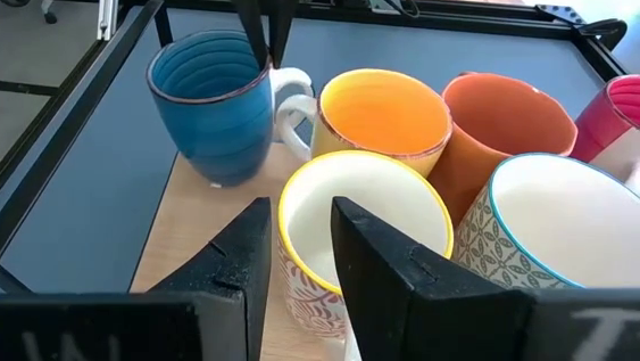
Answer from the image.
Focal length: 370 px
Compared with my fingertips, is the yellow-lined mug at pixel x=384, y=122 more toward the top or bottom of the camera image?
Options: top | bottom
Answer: top
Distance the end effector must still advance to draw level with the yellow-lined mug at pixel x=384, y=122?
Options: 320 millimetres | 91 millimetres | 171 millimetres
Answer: 171 millimetres
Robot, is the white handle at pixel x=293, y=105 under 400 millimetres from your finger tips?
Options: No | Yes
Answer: Yes
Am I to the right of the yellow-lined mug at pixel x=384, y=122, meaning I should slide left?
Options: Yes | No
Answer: No
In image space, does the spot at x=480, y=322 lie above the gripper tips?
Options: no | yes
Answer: no
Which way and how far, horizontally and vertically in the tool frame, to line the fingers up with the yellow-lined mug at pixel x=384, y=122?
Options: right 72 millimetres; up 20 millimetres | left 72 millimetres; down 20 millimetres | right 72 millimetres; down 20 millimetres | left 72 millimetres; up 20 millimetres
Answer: right 72 millimetres; down 20 millimetres
